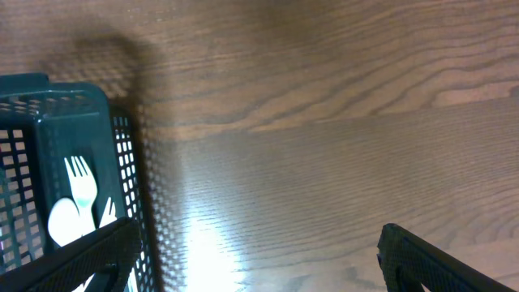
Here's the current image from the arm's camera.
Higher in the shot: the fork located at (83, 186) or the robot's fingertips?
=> The fork located at (83, 186) is higher in the shot.
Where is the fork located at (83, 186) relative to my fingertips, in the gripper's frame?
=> The hand-frame displacement from the fingertips to the fork located at (83, 186) is 0.186 metres left, 0.085 metres down and 0.162 metres forward.
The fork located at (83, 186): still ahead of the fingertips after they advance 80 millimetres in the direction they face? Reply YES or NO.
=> YES
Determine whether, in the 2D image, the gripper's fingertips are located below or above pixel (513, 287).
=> In the 2D image, the gripper's fingertips are above pixel (513, 287).
